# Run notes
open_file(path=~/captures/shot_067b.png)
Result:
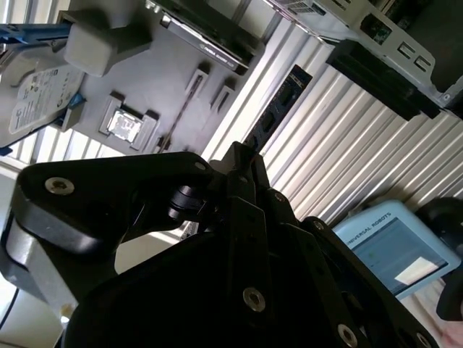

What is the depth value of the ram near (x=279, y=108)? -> 14.6cm.
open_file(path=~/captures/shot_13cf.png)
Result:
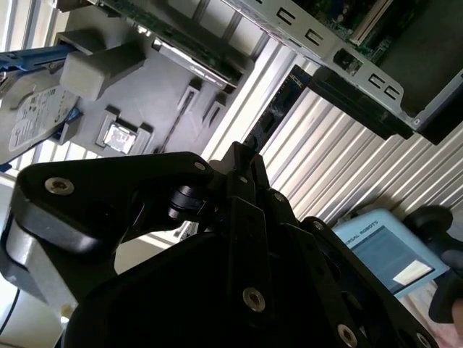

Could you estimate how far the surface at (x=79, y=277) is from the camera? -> 6.5cm.
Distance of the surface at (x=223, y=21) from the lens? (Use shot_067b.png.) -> 31.7cm.
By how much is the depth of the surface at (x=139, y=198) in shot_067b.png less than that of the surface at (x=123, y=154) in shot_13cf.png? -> 29.8cm.
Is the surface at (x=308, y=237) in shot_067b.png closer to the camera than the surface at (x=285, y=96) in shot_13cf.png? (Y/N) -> Y.
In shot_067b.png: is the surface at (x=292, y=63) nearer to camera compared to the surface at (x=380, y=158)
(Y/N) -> Y.
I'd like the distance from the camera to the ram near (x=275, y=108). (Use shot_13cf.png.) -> 14.7cm.
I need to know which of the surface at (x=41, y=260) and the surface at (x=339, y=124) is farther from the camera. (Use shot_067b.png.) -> The surface at (x=339, y=124).
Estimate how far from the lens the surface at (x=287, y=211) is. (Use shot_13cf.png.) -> 11.7cm.
